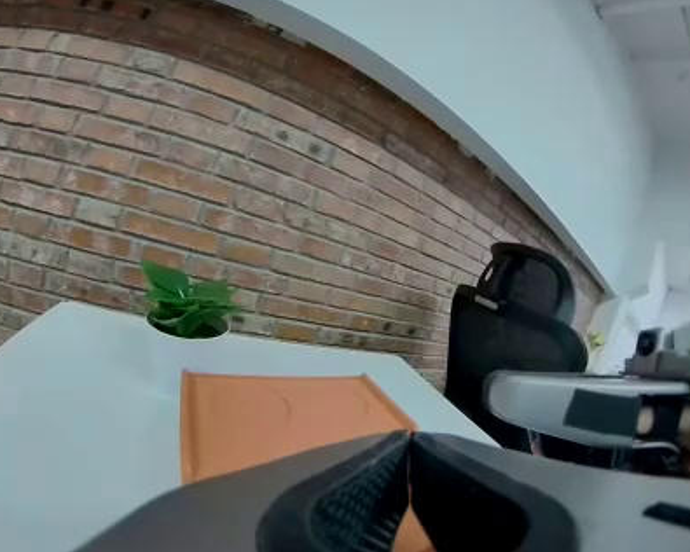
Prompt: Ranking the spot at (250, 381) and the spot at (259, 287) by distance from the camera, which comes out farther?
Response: spot at (259, 287)

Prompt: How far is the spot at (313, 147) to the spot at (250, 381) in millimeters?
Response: 573

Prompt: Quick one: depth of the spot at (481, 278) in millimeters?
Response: 628

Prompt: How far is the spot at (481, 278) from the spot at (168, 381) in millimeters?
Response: 679

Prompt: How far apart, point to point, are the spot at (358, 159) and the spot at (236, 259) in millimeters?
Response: 407

